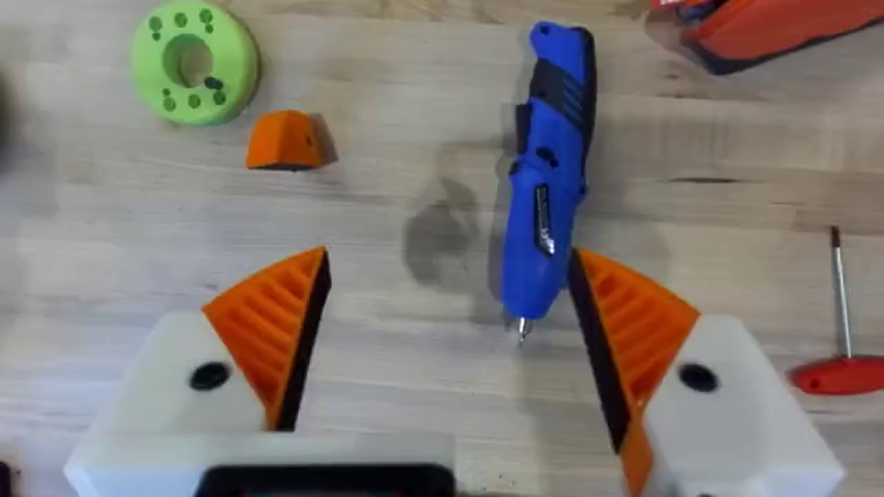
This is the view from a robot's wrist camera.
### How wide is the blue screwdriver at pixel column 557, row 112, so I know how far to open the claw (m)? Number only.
0.051

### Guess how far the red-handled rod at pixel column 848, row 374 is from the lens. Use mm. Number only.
371

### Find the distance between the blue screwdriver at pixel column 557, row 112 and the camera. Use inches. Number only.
13.2

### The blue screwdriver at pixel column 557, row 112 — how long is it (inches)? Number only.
7.8

